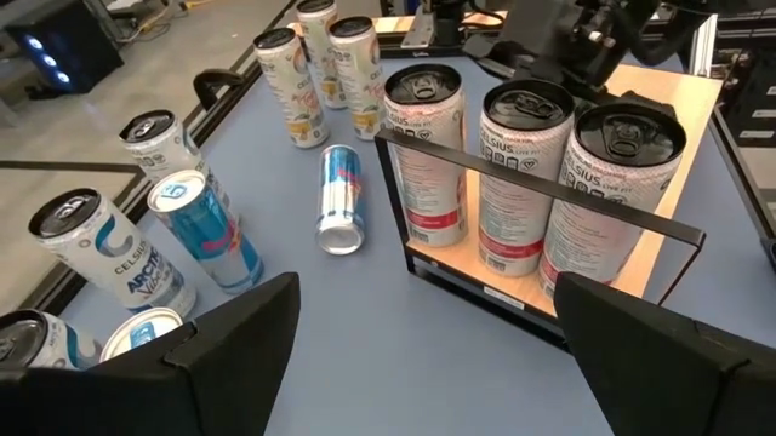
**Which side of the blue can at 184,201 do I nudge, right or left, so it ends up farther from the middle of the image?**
right

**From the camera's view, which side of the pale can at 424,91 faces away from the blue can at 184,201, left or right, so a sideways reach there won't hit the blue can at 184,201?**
right

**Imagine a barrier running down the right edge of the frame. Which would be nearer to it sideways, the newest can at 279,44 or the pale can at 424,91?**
the pale can

